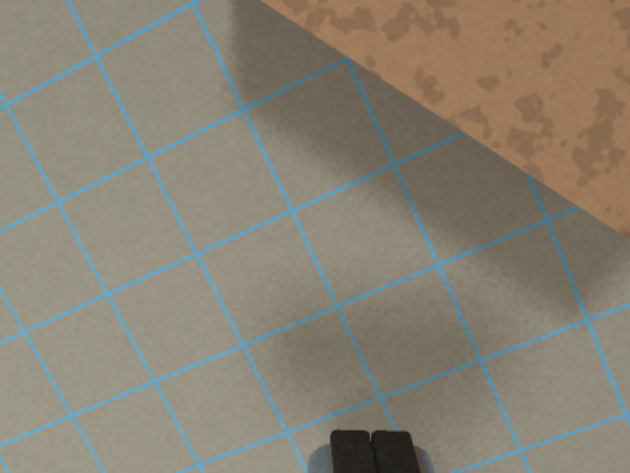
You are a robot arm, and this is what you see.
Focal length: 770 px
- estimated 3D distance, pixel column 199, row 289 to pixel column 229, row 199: 2.4cm
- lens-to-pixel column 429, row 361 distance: 18.6cm
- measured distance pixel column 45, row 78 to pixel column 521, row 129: 12.2cm
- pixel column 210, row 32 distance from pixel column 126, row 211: 4.6cm
